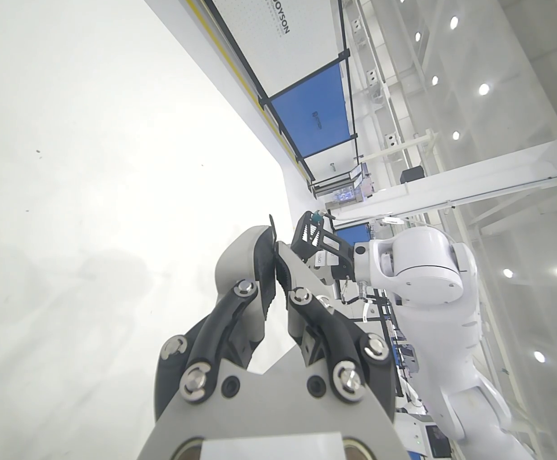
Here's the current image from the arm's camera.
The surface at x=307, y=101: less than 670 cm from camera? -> Yep
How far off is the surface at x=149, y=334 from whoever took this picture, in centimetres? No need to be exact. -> 20 cm
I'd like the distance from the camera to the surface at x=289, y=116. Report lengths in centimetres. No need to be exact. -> 284 cm
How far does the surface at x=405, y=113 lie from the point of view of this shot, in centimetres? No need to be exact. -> 528 cm
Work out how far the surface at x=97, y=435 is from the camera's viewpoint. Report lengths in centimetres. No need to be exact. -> 14 cm
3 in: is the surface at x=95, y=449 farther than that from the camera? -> Yep
